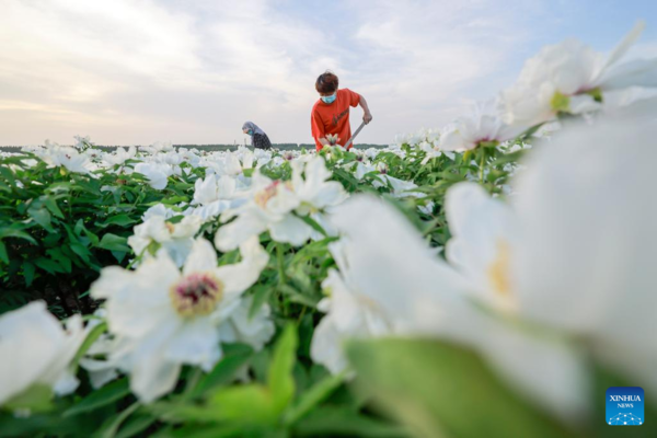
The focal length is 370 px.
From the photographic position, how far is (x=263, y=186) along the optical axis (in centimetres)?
55

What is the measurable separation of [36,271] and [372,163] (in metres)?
1.78

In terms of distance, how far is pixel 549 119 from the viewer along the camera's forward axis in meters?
0.57

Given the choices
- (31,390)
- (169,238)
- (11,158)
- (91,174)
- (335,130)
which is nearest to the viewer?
(31,390)

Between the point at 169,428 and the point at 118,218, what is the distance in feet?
4.33

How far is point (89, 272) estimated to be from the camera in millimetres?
1569

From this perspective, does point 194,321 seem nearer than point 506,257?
No

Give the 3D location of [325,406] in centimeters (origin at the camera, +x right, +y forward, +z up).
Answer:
(0, 33, -17)

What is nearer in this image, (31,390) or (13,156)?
(31,390)

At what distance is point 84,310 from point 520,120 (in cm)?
203

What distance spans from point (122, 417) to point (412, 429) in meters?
0.33

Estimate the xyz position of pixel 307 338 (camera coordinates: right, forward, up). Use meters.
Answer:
(-0.03, 0.48, -0.15)

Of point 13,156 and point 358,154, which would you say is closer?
point 13,156

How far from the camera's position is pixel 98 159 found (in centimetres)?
319

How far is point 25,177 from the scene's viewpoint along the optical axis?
1.46 meters

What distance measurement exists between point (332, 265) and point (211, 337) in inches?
8.0

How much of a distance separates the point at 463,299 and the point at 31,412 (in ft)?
1.45

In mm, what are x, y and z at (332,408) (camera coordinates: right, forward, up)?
(3, 317, -163)

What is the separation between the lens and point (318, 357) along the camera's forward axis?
0.40 metres

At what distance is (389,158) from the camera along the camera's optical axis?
2.25m

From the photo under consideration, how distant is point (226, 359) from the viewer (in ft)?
1.32

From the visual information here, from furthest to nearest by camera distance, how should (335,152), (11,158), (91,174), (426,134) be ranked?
(426,134) → (335,152) → (91,174) → (11,158)

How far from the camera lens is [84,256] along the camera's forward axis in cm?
136
